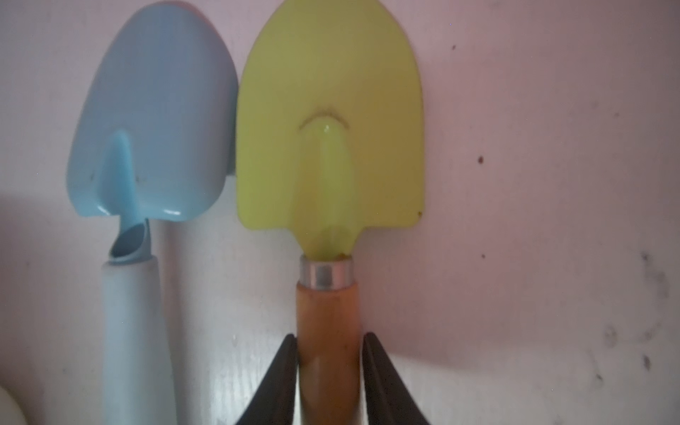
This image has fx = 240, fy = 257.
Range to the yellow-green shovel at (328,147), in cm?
7.8 centimeters
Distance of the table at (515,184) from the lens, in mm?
89 millimeters
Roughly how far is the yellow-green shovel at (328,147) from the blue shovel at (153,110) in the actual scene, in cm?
6.6 centimeters
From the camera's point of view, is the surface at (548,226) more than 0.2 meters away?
no
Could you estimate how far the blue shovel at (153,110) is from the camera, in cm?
8.7 centimeters
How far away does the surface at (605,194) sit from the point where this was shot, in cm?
8.5 centimeters
